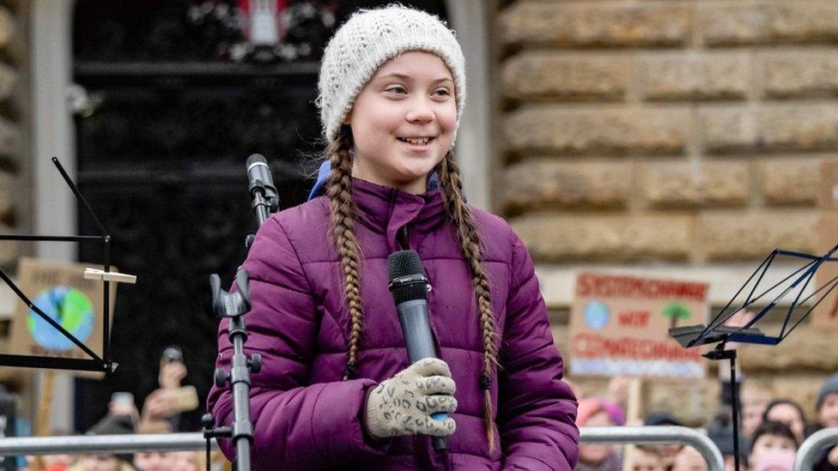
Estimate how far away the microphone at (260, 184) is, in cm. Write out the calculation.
Opposite edges: (254, 153), (268, 214)
Actual size across the view ≈ 11.8 cm
Size in the image = √((268 − 254)² + (214 − 153)²) = 63 px
Focal length ≈ 3840 px
Distance = focal length × actual size ÷ size in the image = 3840 × 11.8 ÷ 63 = 719.2 cm
